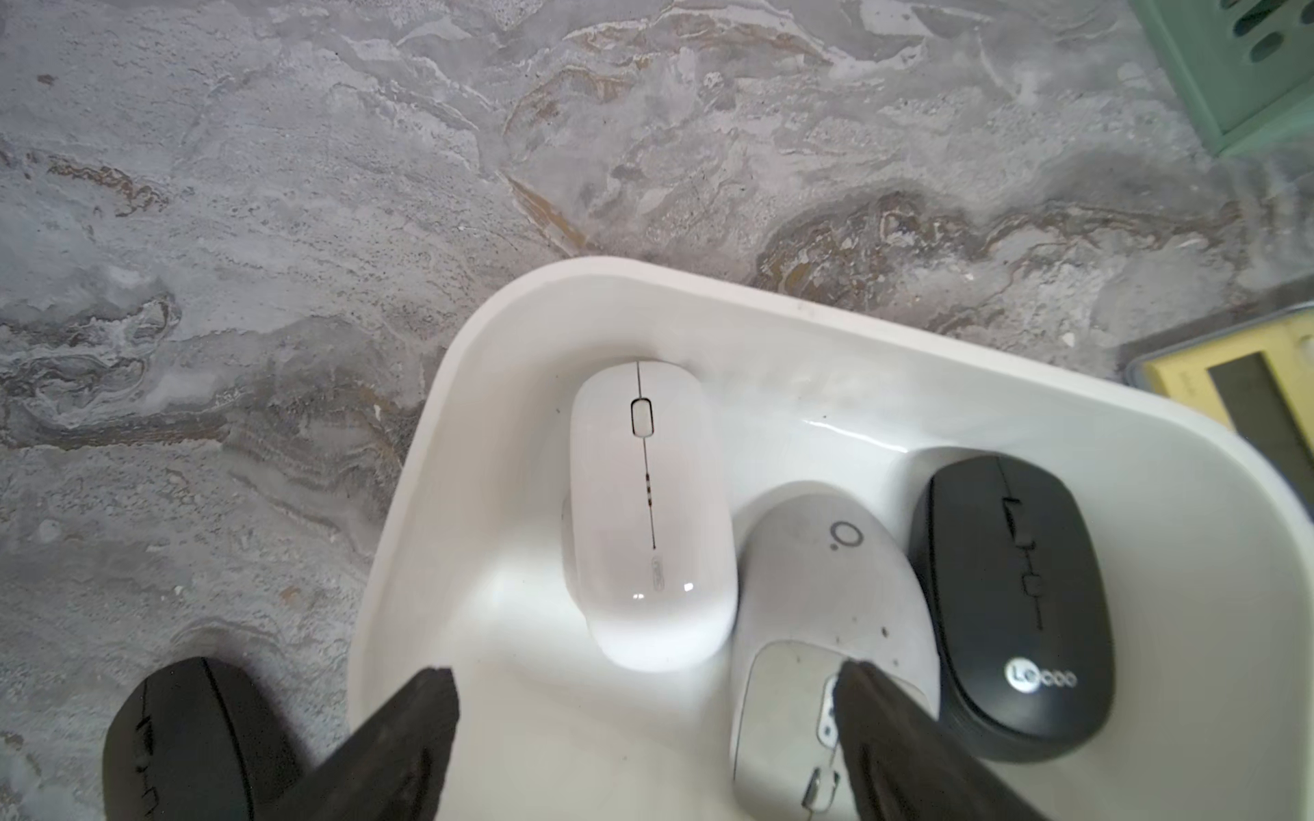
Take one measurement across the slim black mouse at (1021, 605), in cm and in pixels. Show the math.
Physical size ≈ 5.4 cm
Endpoints: (932, 621), (1103, 592)
Size in the image = √((1103 − 932)² + (621 − 592)²) = 173 px
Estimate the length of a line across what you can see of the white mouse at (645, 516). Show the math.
Physical size ≈ 5.4 cm
Endpoints: (572, 519), (729, 513)
Size in the image = √((729 − 572)² + (519 − 513)²) = 157 px
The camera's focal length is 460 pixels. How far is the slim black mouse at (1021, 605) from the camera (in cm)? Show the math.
Distance = focal length × physical size / size in the image = 460 × 5.4 / 173 = 14.4 cm
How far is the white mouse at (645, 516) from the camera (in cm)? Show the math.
Distance = focal length × physical size / size in the image = 460 × 5.4 / 157 = 15.8 cm
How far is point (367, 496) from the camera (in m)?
0.20
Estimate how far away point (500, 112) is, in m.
0.22
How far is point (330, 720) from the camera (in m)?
0.18
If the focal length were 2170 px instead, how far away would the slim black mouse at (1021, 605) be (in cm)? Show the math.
Distance = focal length × physical size / size in the image = 2170 × 5.4 / 173 = 67.7 cm
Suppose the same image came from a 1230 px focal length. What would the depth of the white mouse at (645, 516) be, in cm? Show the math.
Distance = focal length × physical size / size in the image = 1230 × 5.4 / 157 = 42.3 cm
